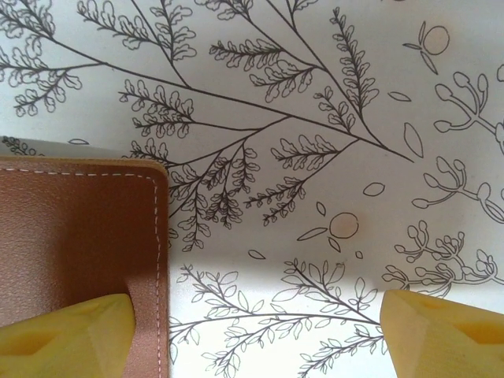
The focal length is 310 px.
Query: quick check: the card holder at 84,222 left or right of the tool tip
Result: Left
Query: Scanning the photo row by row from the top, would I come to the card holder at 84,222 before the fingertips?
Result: Yes
